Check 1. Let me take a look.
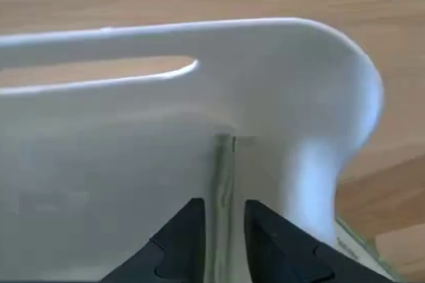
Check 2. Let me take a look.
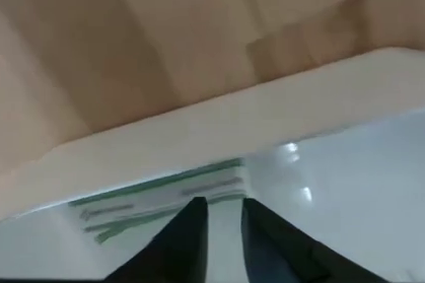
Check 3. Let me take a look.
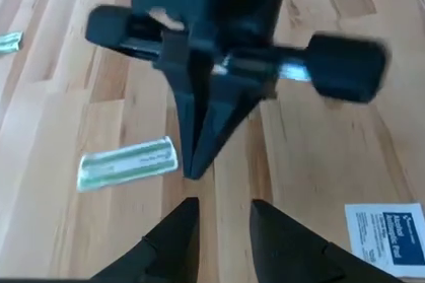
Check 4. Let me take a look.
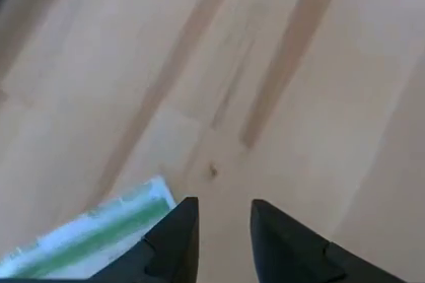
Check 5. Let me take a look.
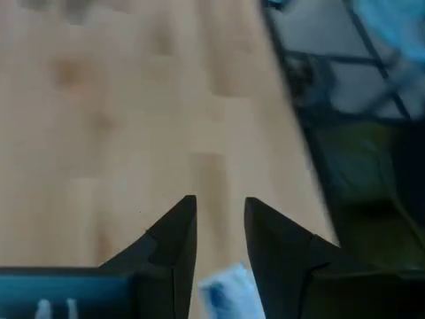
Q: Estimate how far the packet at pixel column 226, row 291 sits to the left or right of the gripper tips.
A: 1.2cm right.
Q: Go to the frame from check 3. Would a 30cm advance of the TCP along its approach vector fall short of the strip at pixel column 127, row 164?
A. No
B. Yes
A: A. No
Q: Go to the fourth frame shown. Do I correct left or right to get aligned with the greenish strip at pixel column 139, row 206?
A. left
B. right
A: A. left
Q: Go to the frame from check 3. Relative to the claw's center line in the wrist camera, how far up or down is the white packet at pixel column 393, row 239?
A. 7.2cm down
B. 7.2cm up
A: A. 7.2cm down
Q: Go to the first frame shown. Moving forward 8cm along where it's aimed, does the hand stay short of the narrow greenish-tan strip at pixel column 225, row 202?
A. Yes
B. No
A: B. No
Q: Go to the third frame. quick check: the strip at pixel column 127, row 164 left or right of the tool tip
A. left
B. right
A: A. left
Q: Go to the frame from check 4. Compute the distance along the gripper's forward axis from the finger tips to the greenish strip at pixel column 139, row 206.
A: 1.5cm.
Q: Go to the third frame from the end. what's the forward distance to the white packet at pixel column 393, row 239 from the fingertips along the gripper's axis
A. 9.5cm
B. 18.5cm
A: A. 9.5cm
